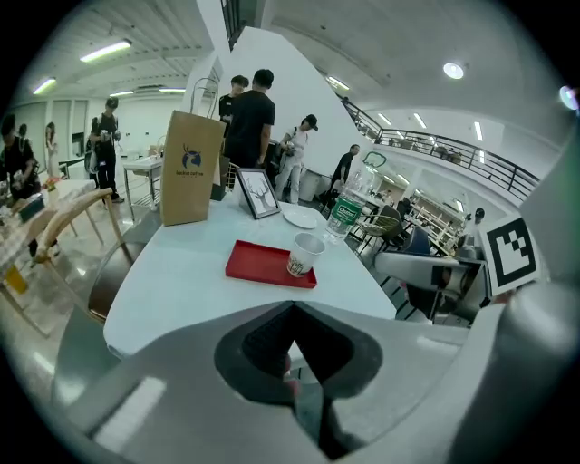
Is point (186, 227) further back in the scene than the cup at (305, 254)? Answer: yes
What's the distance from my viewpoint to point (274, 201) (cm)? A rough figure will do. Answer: 56 centimetres
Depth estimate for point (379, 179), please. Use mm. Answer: 4141 millimetres
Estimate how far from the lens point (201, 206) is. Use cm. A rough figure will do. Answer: 33 centimetres
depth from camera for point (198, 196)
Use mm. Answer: 311 millimetres
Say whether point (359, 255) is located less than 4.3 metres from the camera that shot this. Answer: yes
